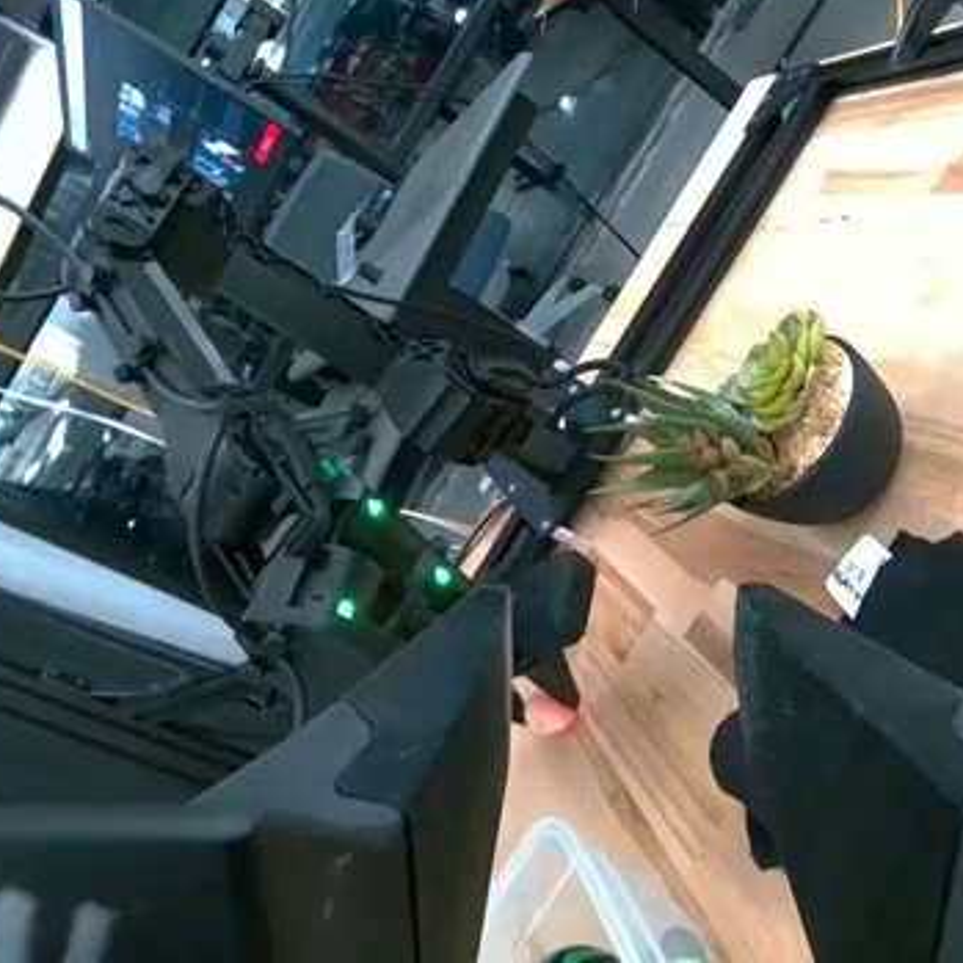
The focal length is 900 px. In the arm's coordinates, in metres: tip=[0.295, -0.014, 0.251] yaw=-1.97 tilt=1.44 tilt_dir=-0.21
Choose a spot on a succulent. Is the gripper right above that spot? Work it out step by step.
Succulent: pixel (768, 384)
Spot straight below the gripper: right of the picture
Offset right in the picture ≈ -0.058 m
Offset up in the picture ≈ 0.324 m
Picture right, in the arm's axes = (cos(yaw), sin(yaw)) = (cos(-1.97), sin(-1.97)) = (-0.389, -0.921)
Picture up, in the arm's axes = (-sin(yaw), cos(yaw)) = (0.921, -0.389)
Move = offset right × picture right + offset up × picture up = -0.058 × (-0.389, -0.921) + 0.324 × (0.921, -0.389) = (0.321, -0.073) m
Target = tip + move = (0.295, -0.014) + (0.321, -0.073) = (0.616, -0.087) m
Length of the move = √(0.321² + (-0.073)²) = 0.329 m
Lined up (within 0.02 m)? 0.329 ≥ 0.02, so no
